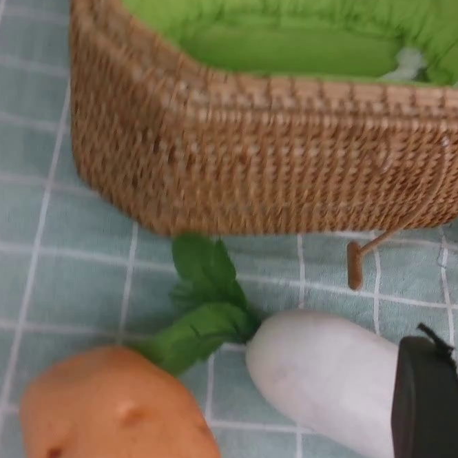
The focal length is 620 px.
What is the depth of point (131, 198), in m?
0.326
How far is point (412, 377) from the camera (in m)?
0.097
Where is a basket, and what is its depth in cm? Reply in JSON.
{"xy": [221, 152], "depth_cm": 27.4}
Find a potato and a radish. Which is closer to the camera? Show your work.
Potato: pixel (111, 414), depth ≈ 24.2 cm
Radish: pixel (322, 363), depth ≈ 29.1 cm
Compare the depths: 24.2 < 29.1
Closer: potato
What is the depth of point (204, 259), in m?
0.333
